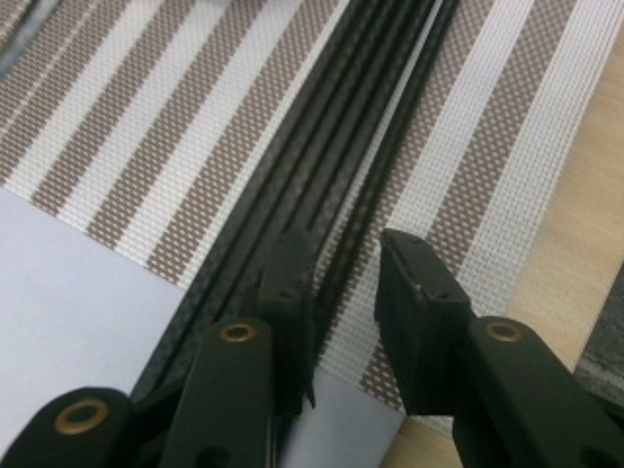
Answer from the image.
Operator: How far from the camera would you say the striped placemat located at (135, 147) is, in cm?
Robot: Maybe 13.2 cm.
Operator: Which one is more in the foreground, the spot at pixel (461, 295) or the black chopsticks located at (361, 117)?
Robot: The spot at pixel (461, 295) is closer to the camera.
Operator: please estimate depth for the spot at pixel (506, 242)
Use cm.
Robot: Somewhere near 11.6 cm.
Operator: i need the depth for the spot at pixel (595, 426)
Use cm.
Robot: 5.1 cm or so.
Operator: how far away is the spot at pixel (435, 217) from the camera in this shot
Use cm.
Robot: Its depth is about 11.9 cm.
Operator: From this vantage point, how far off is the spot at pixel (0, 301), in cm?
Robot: It's 12.2 cm away.
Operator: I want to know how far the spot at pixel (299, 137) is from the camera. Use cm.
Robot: Its depth is about 12.4 cm.
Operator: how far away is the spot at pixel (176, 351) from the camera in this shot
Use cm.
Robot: Somewhere near 9.8 cm.
